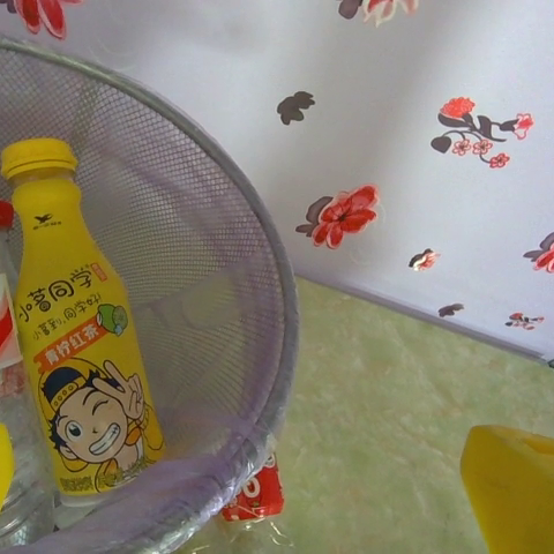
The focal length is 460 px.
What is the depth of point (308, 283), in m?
0.67
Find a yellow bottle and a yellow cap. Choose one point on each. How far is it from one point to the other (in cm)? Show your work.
Yellow bottle: at (73, 314), depth ≈ 25.0 cm
Yellow cap: at (27, 155), depth ≈ 26.5 cm
Difference across the image ≈ 9.8 cm
Depth difference = 26.5 - 25.0 = 1.5 cm
Straight-line distance = sqrt(difference across the image^2 + depth difference^2) = sqrt(9.8^2 + 1.5^2) = 9.9 cm
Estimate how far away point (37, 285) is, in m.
0.25
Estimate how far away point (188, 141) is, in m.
0.28
